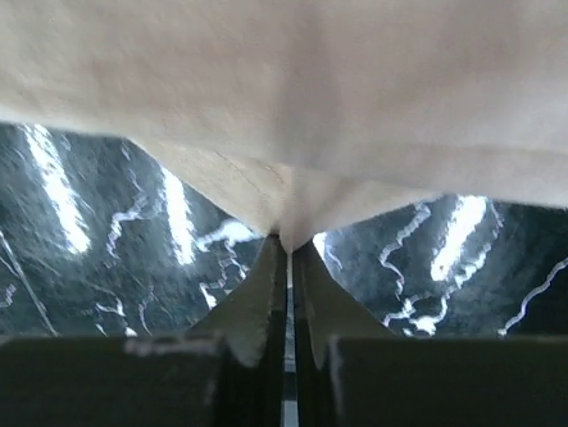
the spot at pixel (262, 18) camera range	8.0 centimeters
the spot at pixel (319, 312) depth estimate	9.0 centimeters
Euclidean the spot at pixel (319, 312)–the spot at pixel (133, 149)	6.8 centimeters
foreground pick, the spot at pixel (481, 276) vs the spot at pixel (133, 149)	the spot at pixel (133, 149)
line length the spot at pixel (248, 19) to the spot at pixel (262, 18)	0.2 centimeters
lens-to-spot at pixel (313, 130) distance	9.0 centimeters
